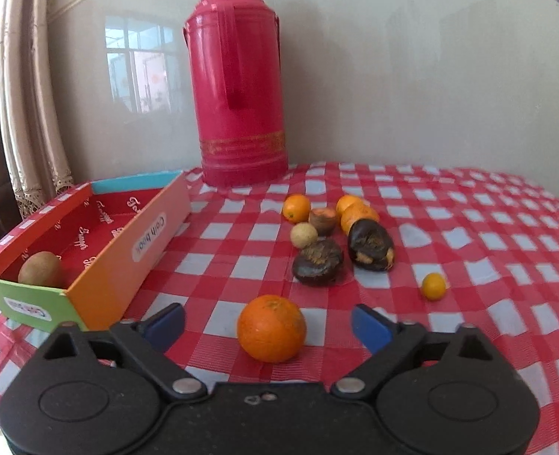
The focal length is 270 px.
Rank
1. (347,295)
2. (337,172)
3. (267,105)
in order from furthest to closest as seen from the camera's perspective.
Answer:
(337,172) → (267,105) → (347,295)

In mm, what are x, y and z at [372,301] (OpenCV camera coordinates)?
(69, 54, 193)

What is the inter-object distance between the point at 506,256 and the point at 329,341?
0.721ft

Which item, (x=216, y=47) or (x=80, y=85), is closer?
(x=216, y=47)

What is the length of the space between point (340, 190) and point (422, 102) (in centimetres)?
27.4

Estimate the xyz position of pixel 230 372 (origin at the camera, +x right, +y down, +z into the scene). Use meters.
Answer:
(-0.029, 0.087, 0.148)

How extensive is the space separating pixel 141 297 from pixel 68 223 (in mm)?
195

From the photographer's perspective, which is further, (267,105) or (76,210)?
(267,105)

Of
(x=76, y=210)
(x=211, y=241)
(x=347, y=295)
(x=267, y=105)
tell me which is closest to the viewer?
(x=347, y=295)

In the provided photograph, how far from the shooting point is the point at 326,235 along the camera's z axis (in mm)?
274

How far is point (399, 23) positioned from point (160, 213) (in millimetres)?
518

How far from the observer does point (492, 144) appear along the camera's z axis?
17.34 inches

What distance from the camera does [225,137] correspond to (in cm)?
38.4

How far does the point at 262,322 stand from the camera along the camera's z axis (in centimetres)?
14.6

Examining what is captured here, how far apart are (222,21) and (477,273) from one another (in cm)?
39.9

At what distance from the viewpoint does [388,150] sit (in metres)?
0.50

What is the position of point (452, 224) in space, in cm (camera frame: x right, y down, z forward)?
(20.5, -0.6, 28.1)

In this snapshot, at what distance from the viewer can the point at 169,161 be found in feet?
1.88

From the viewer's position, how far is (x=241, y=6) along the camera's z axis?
0.29 m

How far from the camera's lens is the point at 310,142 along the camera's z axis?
51.4 centimetres

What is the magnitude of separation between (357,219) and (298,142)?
0.31 m

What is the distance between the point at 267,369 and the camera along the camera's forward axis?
149 millimetres

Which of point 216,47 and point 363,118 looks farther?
point 363,118
